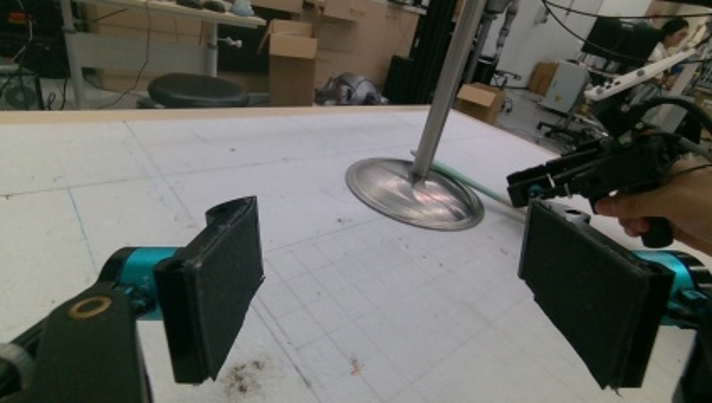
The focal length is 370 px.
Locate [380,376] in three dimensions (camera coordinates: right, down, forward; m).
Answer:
(0.013, 0.091, 0.189)

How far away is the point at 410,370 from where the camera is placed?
0.196 meters

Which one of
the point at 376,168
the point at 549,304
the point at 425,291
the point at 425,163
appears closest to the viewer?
the point at 549,304

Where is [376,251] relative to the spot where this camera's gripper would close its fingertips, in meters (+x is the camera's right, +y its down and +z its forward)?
(0.007, 0.031, 0.170)

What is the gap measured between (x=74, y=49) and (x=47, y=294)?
1903 mm

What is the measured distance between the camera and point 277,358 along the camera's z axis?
0.609 feet

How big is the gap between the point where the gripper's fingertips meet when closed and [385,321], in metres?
0.127

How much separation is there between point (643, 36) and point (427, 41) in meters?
2.643

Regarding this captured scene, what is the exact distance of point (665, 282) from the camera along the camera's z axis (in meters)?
0.063

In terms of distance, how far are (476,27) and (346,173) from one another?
180 millimetres

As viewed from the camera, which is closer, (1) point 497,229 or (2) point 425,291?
(2) point 425,291

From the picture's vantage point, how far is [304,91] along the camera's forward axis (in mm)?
2349

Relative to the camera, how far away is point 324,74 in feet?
9.790

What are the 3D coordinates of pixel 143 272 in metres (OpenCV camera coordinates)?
(-0.043, 0.014, 0.074)

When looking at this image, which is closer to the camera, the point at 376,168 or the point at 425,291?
the point at 425,291

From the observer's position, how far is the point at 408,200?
13.96 inches

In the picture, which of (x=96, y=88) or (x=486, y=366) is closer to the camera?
(x=486, y=366)

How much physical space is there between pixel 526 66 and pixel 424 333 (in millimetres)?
4533

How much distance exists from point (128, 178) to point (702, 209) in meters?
0.467

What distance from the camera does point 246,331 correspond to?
0.195m

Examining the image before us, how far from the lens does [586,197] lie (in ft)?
1.099

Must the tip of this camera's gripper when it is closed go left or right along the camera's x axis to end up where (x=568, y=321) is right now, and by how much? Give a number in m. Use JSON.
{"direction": "right", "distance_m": 0.039}

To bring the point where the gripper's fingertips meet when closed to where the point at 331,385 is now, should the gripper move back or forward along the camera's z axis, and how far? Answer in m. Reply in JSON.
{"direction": "forward", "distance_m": 0.066}

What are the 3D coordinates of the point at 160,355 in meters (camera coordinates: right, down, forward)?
(-0.094, 0.074, 0.174)

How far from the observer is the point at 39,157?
299mm

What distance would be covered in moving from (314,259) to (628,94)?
11.49 inches

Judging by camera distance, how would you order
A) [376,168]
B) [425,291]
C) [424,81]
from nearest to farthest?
[425,291], [376,168], [424,81]
